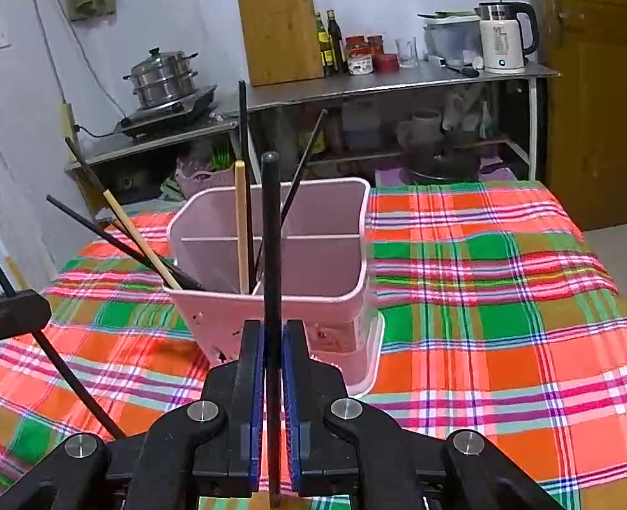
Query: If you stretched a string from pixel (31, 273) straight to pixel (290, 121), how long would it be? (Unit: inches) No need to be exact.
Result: 48 in
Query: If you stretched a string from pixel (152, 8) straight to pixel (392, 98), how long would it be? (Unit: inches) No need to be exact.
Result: 44 in
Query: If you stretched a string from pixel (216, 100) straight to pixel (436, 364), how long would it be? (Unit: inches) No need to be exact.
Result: 63 in
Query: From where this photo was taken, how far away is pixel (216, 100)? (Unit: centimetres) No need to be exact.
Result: 160 cm
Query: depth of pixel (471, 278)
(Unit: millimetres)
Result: 376 mm
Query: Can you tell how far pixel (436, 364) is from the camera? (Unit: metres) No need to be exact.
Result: 0.30 m
